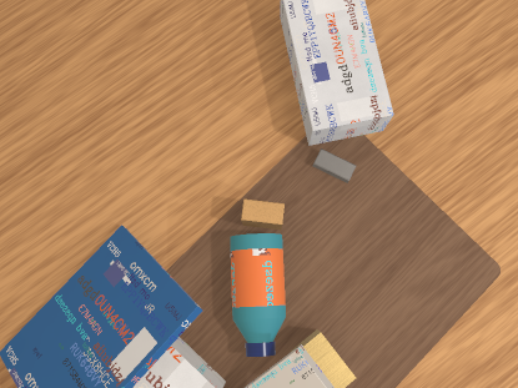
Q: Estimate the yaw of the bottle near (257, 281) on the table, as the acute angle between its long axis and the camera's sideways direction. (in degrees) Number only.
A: 88
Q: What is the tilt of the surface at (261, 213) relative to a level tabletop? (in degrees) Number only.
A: 1
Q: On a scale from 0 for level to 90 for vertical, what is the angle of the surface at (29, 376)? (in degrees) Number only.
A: 34
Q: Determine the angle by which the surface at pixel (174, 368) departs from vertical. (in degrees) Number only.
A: 90
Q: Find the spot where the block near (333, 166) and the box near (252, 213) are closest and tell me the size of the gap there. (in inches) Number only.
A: 2
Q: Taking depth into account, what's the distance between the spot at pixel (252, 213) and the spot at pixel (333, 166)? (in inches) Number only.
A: 4
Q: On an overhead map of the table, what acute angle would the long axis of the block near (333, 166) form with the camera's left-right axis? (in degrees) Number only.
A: 27
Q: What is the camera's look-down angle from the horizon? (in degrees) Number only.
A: 81
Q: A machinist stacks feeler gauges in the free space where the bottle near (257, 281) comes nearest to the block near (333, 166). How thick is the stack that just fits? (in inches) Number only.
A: 3
